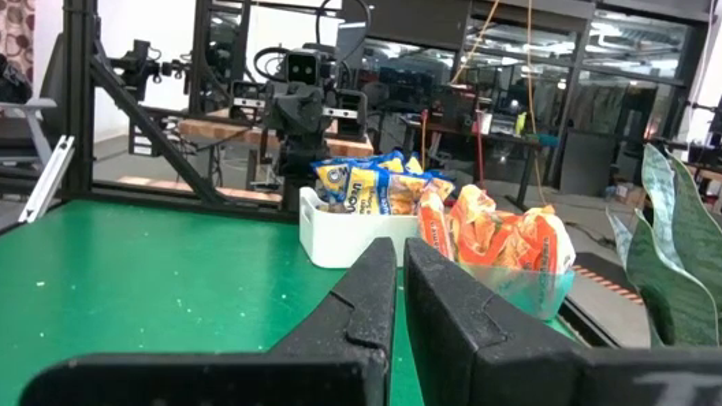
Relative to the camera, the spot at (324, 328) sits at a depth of 7cm.
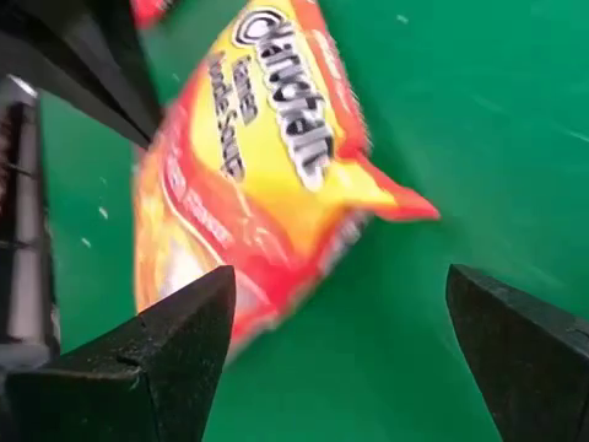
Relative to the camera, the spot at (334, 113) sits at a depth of 12cm.
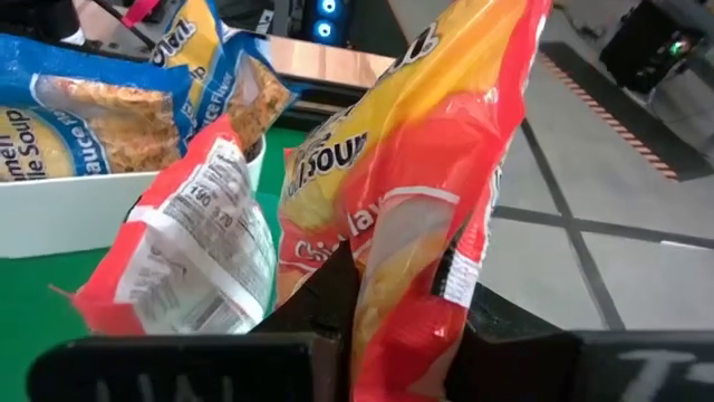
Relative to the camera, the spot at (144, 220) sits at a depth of 15cm.
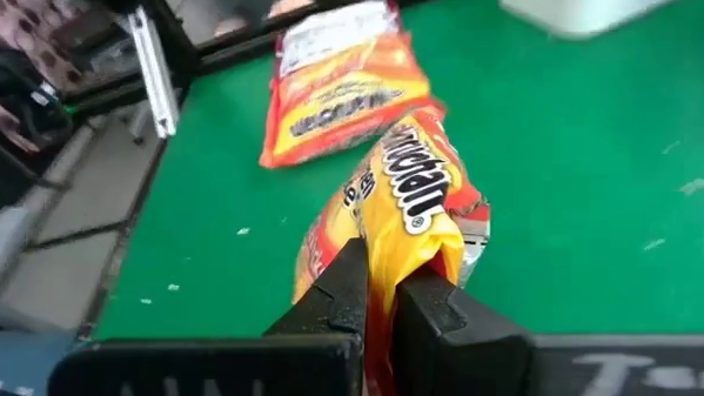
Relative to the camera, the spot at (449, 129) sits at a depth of 29cm.
